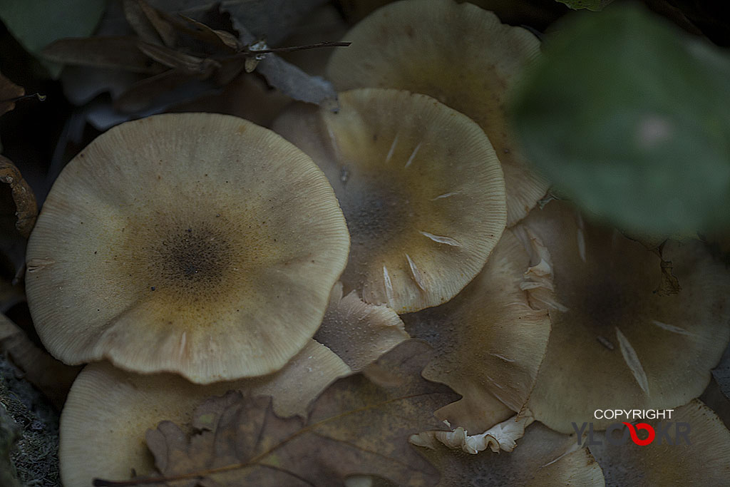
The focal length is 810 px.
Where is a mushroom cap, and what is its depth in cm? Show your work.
Location: (185, 249)
Edges: (28, 273), (345, 227)
Span in the image = sqrt((345 - 28)^2 + (273 - 227)^2) = 320 px
Physical span: about 8.0 cm
Depth = focal length * physical span / span in the image = 810 * 8.0 / 320 = 20.2 cm
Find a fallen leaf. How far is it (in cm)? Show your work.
Location: (103, 53)
Edges: (46, 48), (162, 68)
Span in the image = sqrt((162 - 46)^2 + (68 - 48)^2) = 118 px
Physical span: about 3.4 cm
Depth = focal length * physical span / span in the image = 810 * 3.4 / 118 = 23.3 cm
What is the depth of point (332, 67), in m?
0.24
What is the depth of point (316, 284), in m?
0.19
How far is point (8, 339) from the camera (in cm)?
20.8
